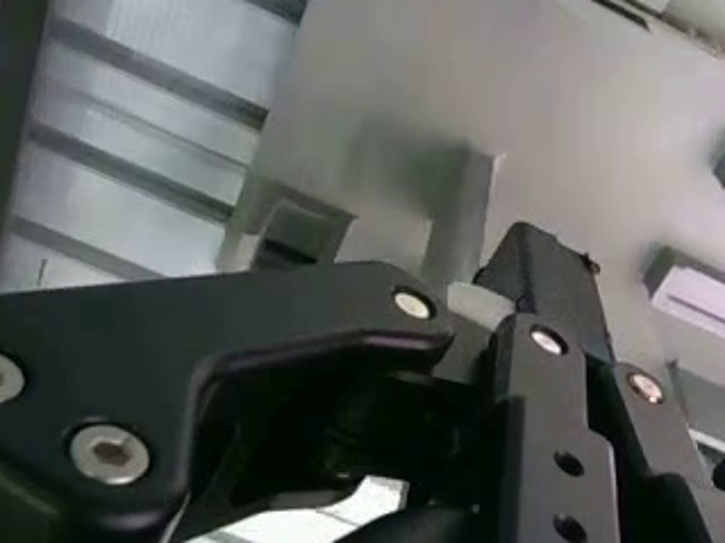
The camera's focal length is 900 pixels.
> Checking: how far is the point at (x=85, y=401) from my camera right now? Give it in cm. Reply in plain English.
The range from the camera to the point at (x=85, y=401) is 7.9 cm.
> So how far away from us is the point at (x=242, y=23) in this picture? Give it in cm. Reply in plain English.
The point at (x=242, y=23) appears at a camera distance of 30.1 cm.
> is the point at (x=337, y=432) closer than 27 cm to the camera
Yes
